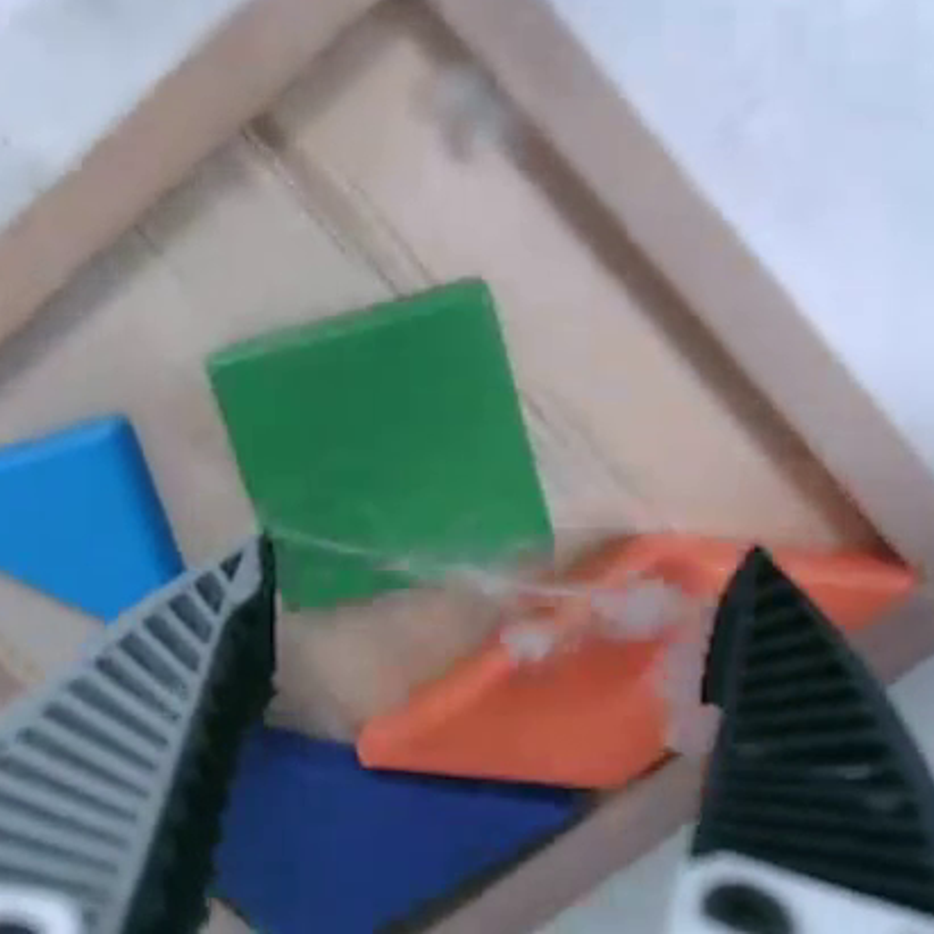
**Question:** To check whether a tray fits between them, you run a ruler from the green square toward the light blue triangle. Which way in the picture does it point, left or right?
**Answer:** left

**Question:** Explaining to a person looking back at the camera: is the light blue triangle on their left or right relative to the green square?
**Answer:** right

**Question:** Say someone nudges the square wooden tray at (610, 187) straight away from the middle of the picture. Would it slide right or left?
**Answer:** right

